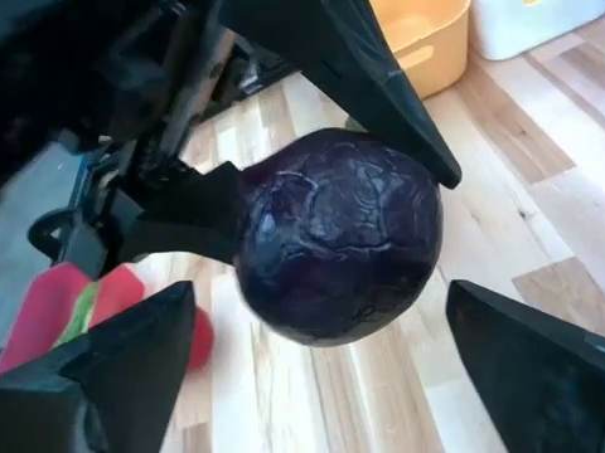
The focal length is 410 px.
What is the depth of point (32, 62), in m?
0.097
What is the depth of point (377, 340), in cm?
31.8
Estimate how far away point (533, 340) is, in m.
0.074
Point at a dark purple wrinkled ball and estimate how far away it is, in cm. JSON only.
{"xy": [339, 238], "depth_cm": 9.4}
